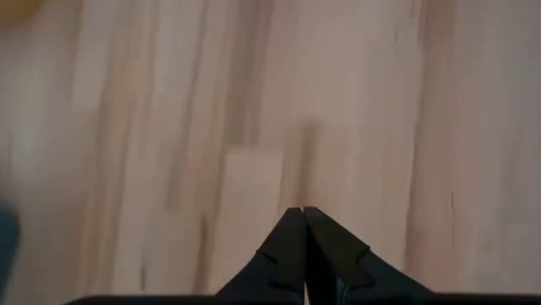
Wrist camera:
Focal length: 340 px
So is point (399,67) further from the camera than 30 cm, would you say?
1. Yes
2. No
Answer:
2.
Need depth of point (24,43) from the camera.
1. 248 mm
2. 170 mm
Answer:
1.
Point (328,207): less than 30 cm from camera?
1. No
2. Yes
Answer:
2.
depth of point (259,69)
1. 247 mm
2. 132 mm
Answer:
1.
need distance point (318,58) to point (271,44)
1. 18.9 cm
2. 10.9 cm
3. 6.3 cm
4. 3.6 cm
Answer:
4.
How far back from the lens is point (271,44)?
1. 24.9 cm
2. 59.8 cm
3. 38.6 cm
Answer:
1.
